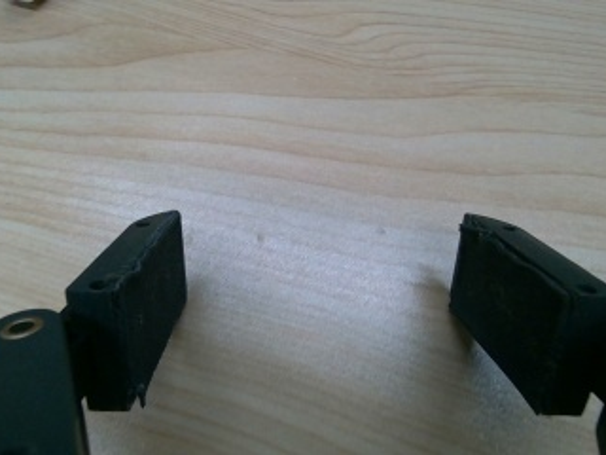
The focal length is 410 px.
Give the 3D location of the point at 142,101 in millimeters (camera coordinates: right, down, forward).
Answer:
(-53, -42, 134)

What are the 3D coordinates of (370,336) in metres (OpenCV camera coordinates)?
(0.016, 0.026, 0.100)

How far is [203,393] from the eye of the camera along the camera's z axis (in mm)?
92

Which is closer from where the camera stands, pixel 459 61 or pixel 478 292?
pixel 478 292

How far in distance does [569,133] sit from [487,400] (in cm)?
9.1

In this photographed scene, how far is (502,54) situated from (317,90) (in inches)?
2.78

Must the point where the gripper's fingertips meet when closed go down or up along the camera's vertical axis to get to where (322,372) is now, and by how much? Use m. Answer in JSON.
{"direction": "down", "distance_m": 0.027}

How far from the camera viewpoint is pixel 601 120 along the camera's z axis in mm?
138

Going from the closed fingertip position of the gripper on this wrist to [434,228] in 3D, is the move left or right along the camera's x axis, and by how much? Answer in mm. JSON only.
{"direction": "right", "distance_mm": 32}

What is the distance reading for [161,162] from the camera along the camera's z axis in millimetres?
122

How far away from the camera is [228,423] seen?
3.53 inches

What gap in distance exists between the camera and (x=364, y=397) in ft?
0.307

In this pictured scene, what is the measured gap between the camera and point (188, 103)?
5.28 inches

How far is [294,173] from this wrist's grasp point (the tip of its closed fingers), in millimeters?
25

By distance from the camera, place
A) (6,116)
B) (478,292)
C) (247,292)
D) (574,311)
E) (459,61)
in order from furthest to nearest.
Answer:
(459,61) > (6,116) > (247,292) > (478,292) > (574,311)

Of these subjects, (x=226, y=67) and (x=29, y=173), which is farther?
(x=226, y=67)

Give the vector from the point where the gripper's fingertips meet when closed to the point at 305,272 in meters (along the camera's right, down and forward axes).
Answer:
(-0.003, 0.005, -0.005)

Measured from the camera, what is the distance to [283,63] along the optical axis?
145 mm

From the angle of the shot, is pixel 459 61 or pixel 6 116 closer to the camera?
pixel 6 116

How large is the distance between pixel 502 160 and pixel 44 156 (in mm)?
140

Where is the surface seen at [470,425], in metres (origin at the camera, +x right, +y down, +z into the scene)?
(0.037, 0.044, 0.092)

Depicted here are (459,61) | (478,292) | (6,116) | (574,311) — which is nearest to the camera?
(574,311)

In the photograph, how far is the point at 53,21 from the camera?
15.1 cm

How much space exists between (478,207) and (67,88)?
0.137 m

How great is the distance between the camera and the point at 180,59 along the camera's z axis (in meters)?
0.144

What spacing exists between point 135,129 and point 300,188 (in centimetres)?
5.6

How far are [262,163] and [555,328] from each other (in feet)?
0.280
